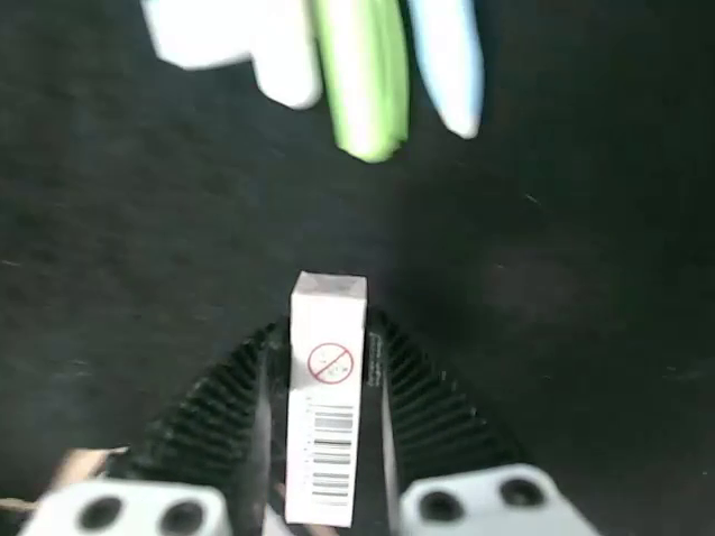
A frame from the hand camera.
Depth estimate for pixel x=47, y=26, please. 0.130 m
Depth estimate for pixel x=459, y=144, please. 0.131 m
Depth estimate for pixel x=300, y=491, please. 0.143 m
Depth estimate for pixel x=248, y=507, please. 0.088 m
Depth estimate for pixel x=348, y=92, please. 0.116 m
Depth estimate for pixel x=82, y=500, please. 0.075 m
